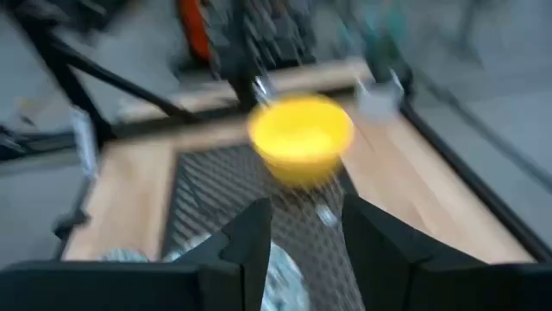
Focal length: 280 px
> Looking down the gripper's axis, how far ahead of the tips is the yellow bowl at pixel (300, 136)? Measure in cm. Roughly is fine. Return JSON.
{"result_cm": 22}
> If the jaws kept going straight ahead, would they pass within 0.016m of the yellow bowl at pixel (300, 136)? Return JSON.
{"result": false}
